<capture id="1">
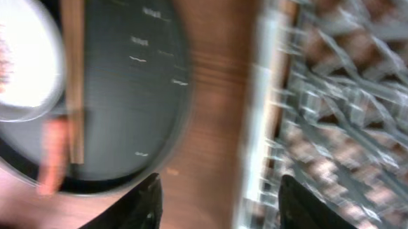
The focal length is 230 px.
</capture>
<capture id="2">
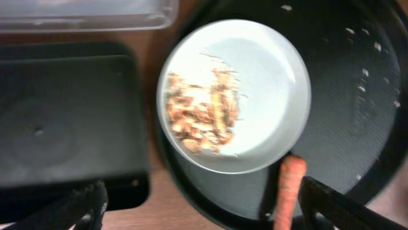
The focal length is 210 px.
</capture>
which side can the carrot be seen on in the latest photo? right
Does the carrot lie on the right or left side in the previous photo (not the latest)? left
